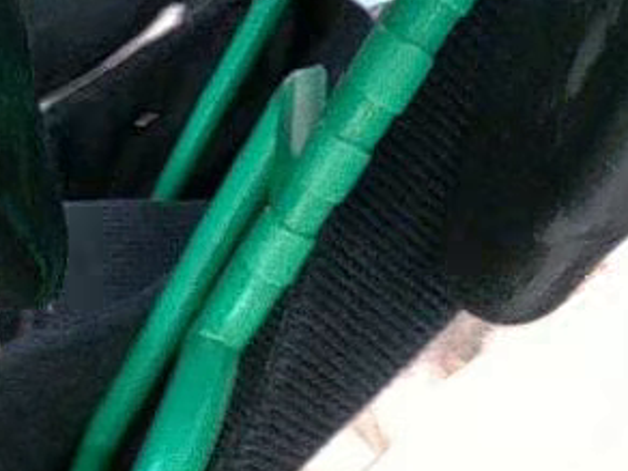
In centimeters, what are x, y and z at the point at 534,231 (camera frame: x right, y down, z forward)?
(2.0, 0.0, 8.1)

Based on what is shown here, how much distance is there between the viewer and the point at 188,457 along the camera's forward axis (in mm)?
80

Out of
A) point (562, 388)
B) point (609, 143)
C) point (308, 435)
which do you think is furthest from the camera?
point (562, 388)

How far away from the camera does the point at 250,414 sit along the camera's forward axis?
94mm

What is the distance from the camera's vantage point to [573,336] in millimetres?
927

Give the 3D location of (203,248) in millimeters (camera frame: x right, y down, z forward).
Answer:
(-11, 1, 86)

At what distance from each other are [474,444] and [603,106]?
967 millimetres

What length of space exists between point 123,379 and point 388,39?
43 mm

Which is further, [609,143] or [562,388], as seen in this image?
[562,388]

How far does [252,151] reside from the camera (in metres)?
0.086

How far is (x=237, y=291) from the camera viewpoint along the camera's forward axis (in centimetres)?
8.3

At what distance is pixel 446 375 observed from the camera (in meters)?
0.958

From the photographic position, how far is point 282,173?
0.269ft

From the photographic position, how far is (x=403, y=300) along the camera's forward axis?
0.098 metres

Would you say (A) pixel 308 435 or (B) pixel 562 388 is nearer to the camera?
(A) pixel 308 435

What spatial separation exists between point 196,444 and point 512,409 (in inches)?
36.72
